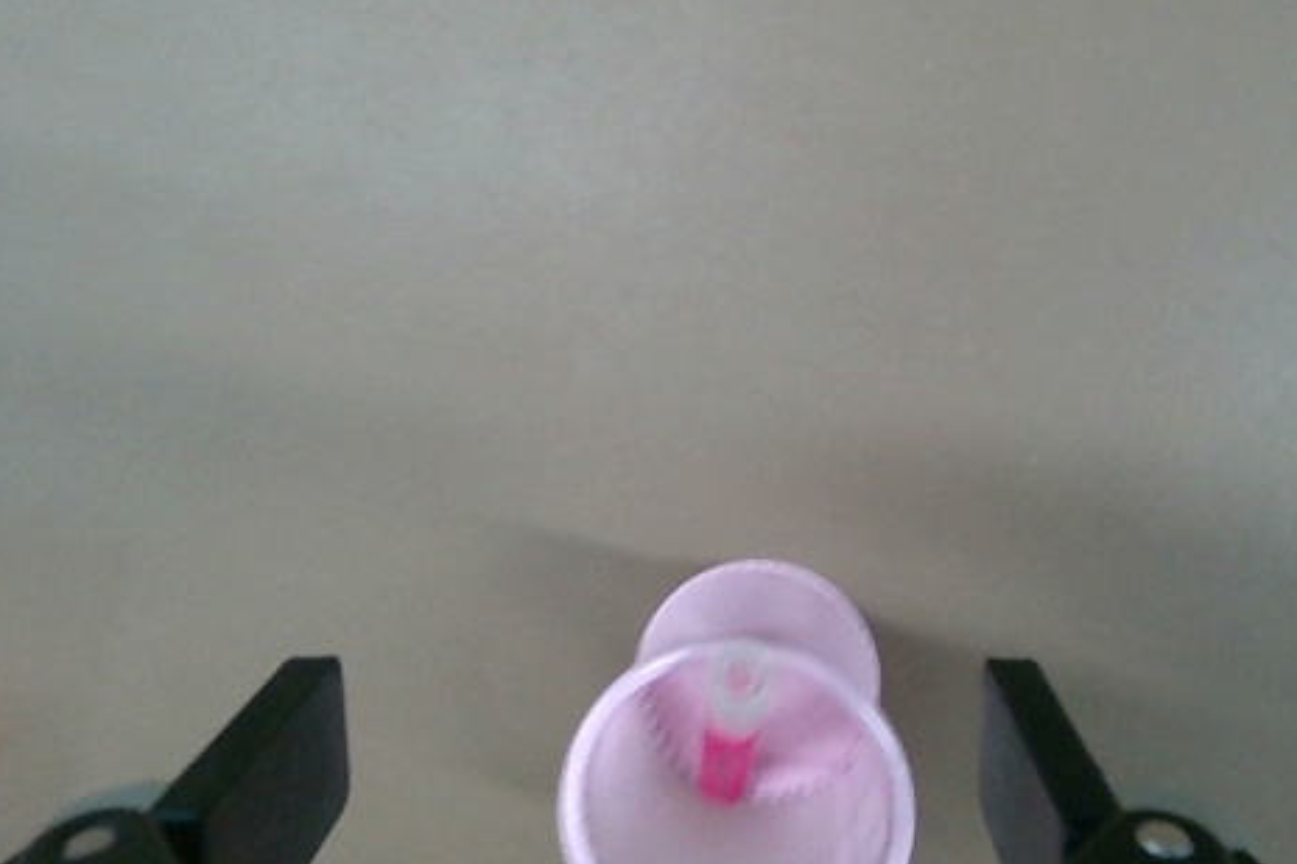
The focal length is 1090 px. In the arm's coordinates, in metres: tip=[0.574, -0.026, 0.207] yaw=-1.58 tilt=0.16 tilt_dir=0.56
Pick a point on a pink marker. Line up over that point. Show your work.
Pink marker: pixel (739, 666)
Spot straight below the gripper: (757, 529)
Gap right in the image ≈ 0.001 m
Gap up in the image ≈ -0.020 m
Image right, in the arm's axes = (cos(yaw), sin(yaw)) = (cos(-1.58), sin(-1.58)) = (-0.009, -1.000)
Image up, in the arm's axes = (-sin(yaw), cos(yaw)) = (1.000, -0.009)
Move = gap right * image right + gap up * image up = 0.001 * (-0.009, -1.000) + (-0.020) * (1.000, -0.009) = (-0.020, -0.001) m
Goal = tip + move = (0.574, -0.026) + (-0.020, -0.001) = (0.554, -0.027) m
Length of the move = sqrt((-0.020)^2 + (-0.001)^2) = 0.02002 m
Lined up before the move (within 0.02 m)? 0.02002 >= 0.02, so no
